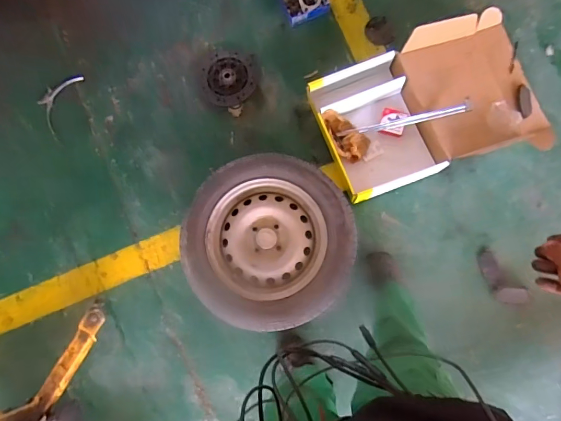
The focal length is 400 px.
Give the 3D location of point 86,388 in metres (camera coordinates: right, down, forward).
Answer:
(-0.641, 0.590, 1.306)

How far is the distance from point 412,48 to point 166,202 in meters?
0.993

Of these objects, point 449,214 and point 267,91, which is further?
point 267,91

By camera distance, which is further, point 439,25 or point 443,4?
point 443,4

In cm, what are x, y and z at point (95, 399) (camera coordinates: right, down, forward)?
(-60.5, 61.8, 129.3)

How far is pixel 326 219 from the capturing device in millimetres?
1214

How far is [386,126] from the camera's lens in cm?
137.3

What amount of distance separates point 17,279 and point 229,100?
0.989m

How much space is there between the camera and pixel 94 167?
147.2cm

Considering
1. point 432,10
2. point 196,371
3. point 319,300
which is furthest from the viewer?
point 432,10

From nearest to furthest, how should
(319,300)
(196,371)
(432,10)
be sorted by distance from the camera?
(319,300), (196,371), (432,10)

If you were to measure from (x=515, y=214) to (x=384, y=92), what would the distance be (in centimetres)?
59.8

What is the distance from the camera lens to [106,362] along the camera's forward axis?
1317 millimetres

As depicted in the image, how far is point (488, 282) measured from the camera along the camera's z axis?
127.3cm

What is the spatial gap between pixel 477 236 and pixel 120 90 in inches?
54.78

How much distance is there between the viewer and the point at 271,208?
1.275 meters

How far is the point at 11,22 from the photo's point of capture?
1.572 meters

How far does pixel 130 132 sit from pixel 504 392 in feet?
4.950

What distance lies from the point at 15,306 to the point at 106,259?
0.340 m

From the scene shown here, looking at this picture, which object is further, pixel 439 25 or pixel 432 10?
pixel 432 10

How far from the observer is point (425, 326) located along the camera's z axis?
4.146ft

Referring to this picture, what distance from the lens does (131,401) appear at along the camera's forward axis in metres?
1.279

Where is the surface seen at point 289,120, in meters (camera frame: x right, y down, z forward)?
(0.032, -0.333, 1.468)
